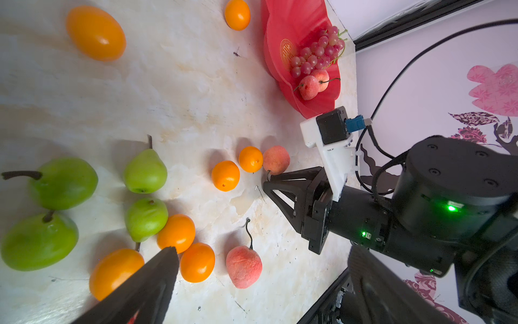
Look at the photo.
up or down, tool frame, gripper line to the red scalloped fruit bowl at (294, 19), how far up: 15.0 cm
How far to the side of the end effector does the green pear at (146, 215) lie? left: 8.9 cm
Would the gripper have to move left or right to meet the red scalloped fruit bowl? right
How far must the end effector move forward until its tips are level with the green pear at (146, 215)? 4.7 cm
